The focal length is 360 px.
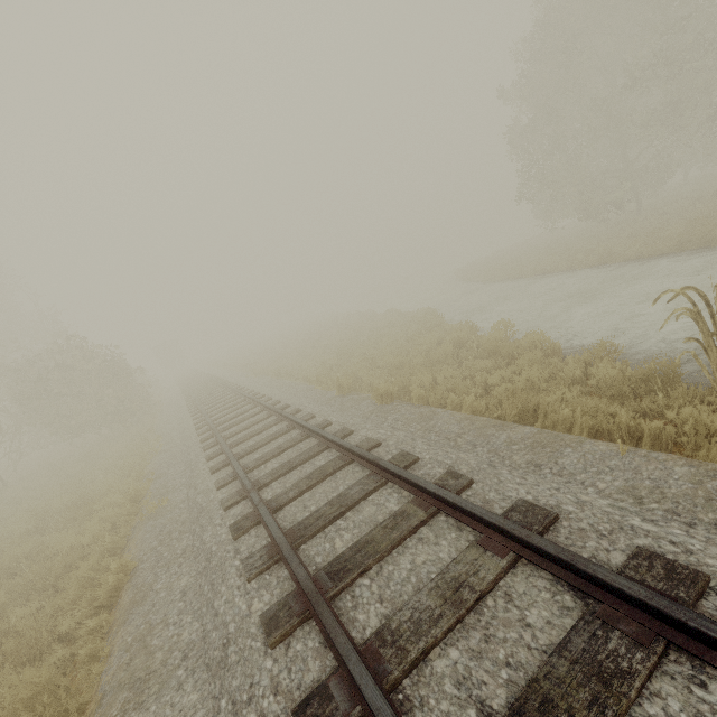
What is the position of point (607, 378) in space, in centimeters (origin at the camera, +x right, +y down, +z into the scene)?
(403, 32, 580)

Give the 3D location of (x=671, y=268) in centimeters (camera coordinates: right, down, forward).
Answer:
(1024, -295, 1172)

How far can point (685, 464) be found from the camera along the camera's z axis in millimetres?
3395

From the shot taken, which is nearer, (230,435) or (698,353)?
(698,353)

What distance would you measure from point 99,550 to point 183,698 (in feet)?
16.1

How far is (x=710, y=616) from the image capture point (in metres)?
2.09

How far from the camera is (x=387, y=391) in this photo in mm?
8148

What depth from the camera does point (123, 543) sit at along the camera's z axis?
6855 mm

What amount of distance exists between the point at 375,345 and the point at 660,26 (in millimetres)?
18844

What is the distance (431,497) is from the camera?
3.90m

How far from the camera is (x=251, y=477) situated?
21.2 feet

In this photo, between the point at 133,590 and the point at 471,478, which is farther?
the point at 133,590

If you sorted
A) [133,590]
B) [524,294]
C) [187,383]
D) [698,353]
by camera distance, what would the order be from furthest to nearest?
[187,383]
[524,294]
[698,353]
[133,590]

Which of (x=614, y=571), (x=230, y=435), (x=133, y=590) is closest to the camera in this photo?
(x=614, y=571)

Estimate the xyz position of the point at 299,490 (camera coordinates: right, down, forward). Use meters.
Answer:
(-0.86, 1.93, 5.25)

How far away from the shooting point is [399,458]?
5016mm

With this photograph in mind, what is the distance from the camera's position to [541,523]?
3080 mm

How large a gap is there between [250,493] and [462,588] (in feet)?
11.6

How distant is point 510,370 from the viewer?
24.0 feet

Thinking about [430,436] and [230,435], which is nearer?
[430,436]

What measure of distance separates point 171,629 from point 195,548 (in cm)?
137

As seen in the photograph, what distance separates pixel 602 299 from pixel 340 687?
501 inches
